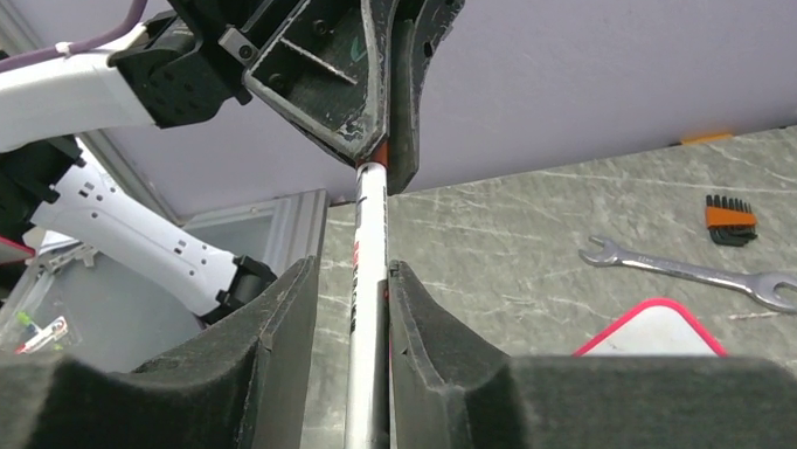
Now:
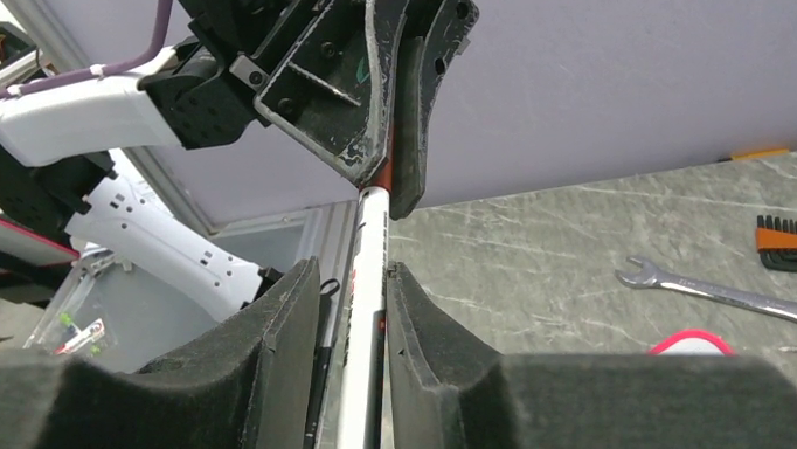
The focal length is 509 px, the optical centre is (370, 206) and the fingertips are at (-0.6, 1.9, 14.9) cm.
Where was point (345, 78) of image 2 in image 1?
[338, 56]
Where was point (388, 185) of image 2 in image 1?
[385, 162]
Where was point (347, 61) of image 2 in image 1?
[339, 39]
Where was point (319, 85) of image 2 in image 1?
[313, 62]
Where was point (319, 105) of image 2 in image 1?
[311, 82]
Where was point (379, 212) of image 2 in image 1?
[378, 187]
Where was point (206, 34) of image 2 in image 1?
[185, 7]
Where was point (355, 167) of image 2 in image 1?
[355, 143]
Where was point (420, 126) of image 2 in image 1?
[412, 106]
